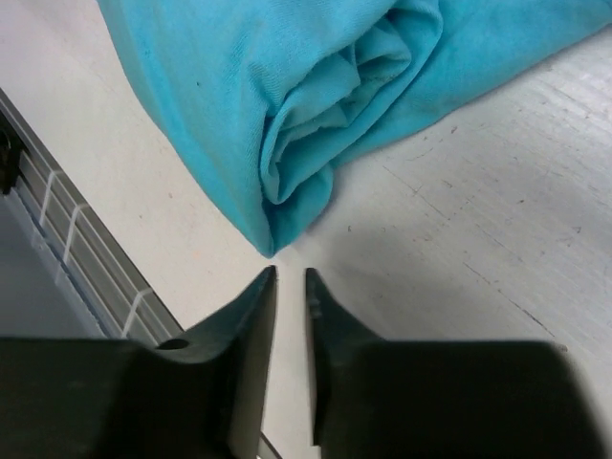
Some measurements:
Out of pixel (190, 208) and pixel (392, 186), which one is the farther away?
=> pixel (190, 208)
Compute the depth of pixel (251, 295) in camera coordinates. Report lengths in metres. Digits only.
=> 0.111
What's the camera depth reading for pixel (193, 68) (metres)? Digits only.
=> 0.112
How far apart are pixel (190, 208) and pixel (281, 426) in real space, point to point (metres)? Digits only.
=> 0.137
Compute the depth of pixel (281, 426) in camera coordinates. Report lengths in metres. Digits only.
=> 0.211
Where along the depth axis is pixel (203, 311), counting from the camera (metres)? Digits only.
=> 0.234
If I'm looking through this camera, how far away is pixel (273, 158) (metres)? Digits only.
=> 0.119
